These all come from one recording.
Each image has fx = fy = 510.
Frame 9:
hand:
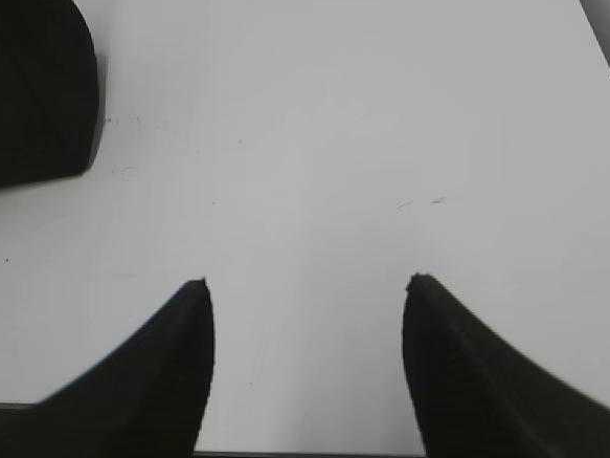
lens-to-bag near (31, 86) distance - 35 centimeters
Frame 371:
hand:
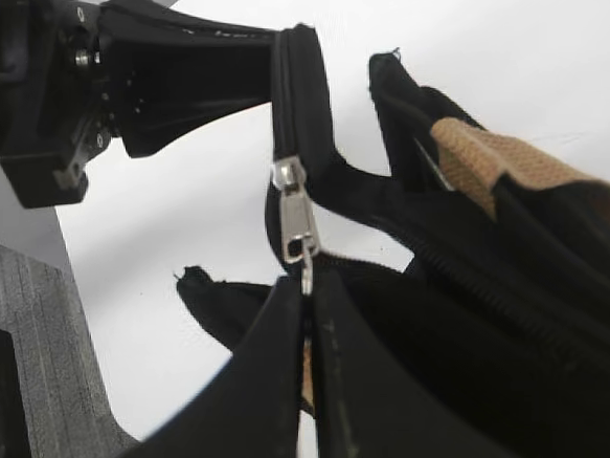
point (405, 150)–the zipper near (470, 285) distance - 6 centimeters
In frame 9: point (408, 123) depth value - 43 centimeters
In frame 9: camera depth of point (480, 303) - 35 centimeters
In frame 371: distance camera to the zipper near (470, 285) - 12 centimeters
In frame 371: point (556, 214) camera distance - 14 centimeters
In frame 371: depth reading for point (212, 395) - 7 centimeters
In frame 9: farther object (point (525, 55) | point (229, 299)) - point (525, 55)
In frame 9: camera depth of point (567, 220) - 38 centimeters
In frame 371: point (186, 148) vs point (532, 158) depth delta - 32 centimeters
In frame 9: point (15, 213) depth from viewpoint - 40 centimeters
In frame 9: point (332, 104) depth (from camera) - 45 centimeters
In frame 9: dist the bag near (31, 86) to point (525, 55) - 41 centimeters
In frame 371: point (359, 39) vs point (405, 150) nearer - point (405, 150)
